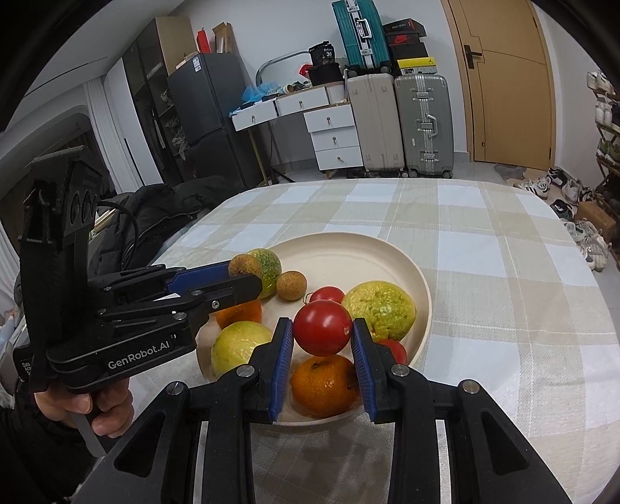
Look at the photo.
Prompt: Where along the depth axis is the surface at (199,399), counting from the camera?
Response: 2.5 inches

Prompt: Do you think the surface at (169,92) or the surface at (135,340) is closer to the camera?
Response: the surface at (135,340)

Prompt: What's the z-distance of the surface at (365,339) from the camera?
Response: 3.9 inches

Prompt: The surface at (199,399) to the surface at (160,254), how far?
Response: 31.4 inches

